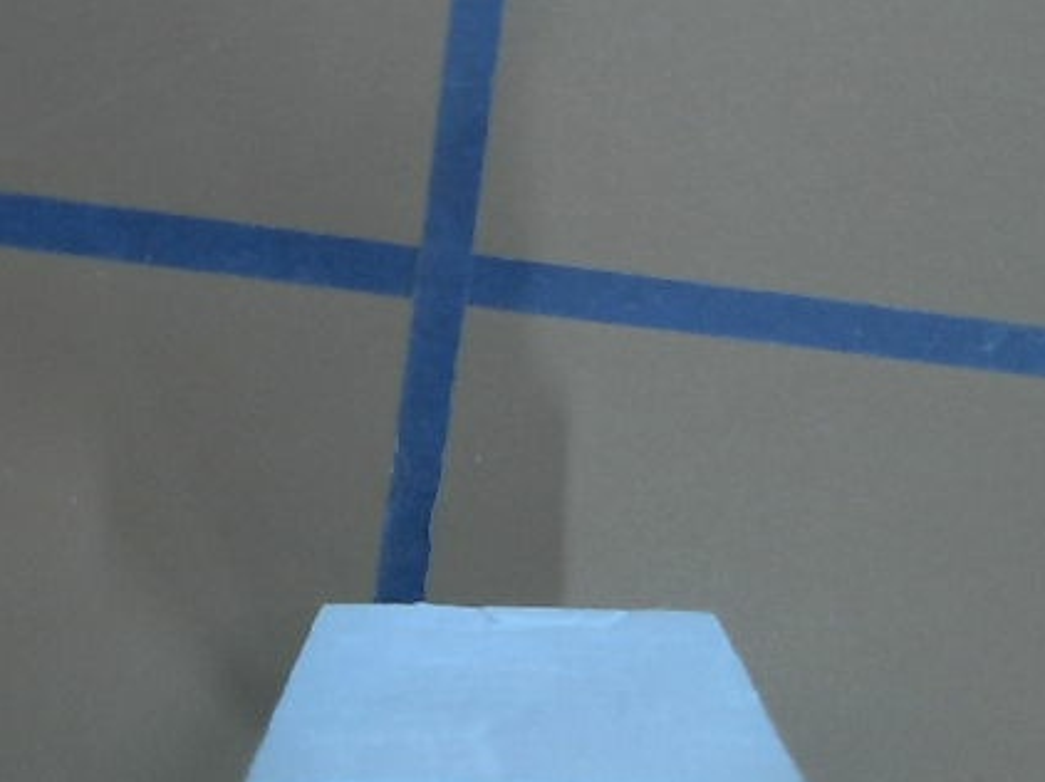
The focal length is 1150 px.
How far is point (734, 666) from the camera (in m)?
0.15
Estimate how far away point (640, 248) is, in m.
0.22
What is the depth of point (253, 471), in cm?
21.7
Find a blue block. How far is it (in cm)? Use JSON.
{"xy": [442, 738], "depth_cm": 13.3}
